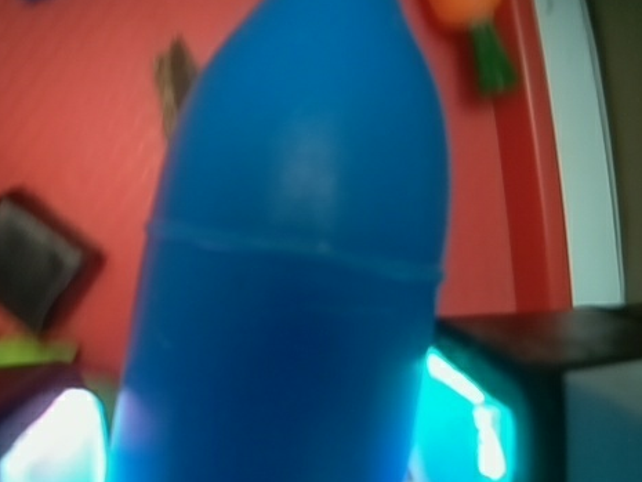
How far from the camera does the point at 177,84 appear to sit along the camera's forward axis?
0.218m

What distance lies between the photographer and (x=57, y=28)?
0.206m

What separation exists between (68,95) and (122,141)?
1.41 inches

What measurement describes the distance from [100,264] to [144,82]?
0.312 feet

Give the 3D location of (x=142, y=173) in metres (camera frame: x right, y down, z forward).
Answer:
(-0.088, -0.034, 0.218)

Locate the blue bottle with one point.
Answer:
(296, 293)

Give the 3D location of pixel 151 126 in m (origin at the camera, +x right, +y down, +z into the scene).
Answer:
(-0.084, -0.057, 0.217)

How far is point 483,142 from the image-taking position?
0.242 metres

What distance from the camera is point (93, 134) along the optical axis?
0.699 ft

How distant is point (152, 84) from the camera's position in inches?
8.54

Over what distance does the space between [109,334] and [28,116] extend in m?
0.119

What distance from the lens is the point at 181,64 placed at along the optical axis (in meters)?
0.217

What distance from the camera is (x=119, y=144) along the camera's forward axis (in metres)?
0.216

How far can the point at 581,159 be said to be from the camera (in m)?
0.244

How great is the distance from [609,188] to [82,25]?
0.936 feet
